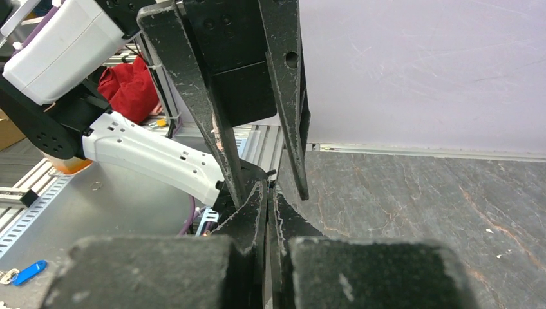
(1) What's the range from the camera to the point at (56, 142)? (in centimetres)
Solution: 35.4
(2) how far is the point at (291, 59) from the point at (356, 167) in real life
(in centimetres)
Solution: 49.0
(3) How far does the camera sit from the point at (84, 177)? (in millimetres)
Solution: 627
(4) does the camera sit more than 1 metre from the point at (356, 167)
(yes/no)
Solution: No.
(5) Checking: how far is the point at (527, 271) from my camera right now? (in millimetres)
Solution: 423
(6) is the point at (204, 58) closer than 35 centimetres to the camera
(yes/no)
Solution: Yes.
